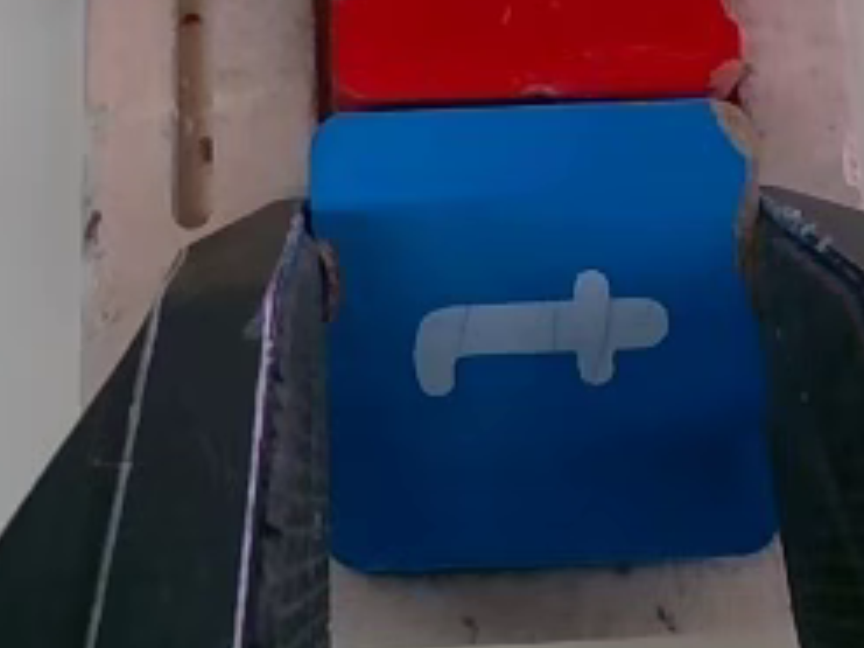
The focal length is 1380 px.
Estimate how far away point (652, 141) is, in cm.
9.5
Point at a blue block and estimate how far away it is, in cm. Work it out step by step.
Position in the image: (505, 239)
Endpoints: (527, 107), (556, 565)
Size in pixels = sqrt((556 - 527)**2 + (565 - 107)**2) = 459 px
True size ~ 3.1 cm
Distance = focal length * true size / size in pixels = 1380 * 3.1 / 459 = 9.3 cm
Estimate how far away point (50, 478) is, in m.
0.067
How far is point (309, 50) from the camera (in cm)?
10.7
